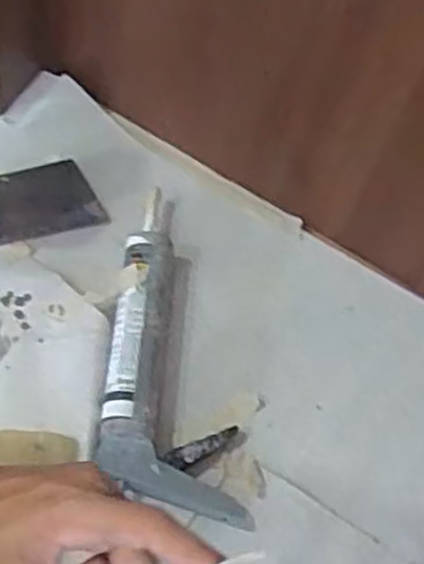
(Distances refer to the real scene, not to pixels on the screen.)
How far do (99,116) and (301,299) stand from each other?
0.344 m

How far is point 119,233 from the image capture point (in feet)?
3.164

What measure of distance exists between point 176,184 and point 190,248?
0.276ft

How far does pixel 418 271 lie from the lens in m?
0.954

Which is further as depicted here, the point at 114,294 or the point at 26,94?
the point at 26,94

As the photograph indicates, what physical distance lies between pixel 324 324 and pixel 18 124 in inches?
17.89

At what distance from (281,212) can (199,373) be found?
24.3cm

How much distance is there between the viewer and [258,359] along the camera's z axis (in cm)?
90.0

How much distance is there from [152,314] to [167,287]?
0.173 ft

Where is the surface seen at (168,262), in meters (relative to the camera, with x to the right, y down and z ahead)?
(-0.049, -0.022, 0.910)

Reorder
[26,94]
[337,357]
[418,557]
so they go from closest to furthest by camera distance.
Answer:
[418,557], [337,357], [26,94]

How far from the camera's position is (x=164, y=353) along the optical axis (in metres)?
0.851

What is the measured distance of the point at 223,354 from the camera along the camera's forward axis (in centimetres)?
89.2

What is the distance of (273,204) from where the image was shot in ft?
3.309

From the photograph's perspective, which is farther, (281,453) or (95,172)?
(95,172)

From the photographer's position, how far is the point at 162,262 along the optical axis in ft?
2.944

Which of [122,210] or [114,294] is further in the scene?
[122,210]

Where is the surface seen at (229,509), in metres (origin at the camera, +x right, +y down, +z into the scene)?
(0.017, 0.224, 0.802)

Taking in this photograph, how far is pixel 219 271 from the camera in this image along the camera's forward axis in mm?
952

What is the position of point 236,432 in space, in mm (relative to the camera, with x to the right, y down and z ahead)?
(24, 154, 838)

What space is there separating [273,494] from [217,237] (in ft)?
1.027

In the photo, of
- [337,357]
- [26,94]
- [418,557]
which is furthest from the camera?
[26,94]

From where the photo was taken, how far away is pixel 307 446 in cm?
86.3
